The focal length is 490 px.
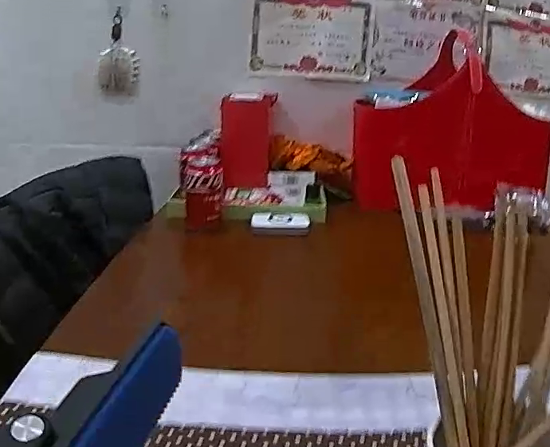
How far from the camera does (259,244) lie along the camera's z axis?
2.593 ft

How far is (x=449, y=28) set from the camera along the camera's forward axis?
102.1 centimetres

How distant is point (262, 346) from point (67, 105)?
90.4cm

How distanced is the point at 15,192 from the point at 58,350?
323 mm

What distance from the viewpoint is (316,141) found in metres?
1.12

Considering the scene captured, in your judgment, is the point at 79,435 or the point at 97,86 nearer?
the point at 79,435

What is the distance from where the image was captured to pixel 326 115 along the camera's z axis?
43.54 inches

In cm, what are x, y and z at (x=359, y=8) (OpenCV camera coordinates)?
(17.6, -48.6, 102.3)

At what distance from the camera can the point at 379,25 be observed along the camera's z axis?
1.03 m

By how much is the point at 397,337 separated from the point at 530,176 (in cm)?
60.9

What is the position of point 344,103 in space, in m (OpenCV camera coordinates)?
(0.156, -0.274, 1.094)

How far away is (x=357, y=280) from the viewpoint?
2.170 feet

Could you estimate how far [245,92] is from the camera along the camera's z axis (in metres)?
1.10

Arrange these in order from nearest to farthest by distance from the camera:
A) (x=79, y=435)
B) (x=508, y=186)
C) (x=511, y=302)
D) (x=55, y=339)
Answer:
1. (x=79, y=435)
2. (x=511, y=302)
3. (x=55, y=339)
4. (x=508, y=186)

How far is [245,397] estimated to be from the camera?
42.1 centimetres

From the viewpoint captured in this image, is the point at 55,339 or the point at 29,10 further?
the point at 29,10

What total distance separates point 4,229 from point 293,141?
2.212 ft

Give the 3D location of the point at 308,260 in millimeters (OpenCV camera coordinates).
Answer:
(50, 54, 729)

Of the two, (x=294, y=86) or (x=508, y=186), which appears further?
(x=294, y=86)

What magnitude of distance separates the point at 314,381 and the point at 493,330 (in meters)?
0.23

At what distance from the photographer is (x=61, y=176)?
0.77 metres

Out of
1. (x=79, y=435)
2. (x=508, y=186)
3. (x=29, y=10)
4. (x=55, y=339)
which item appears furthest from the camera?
(x=29, y=10)

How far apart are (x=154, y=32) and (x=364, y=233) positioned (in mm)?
675
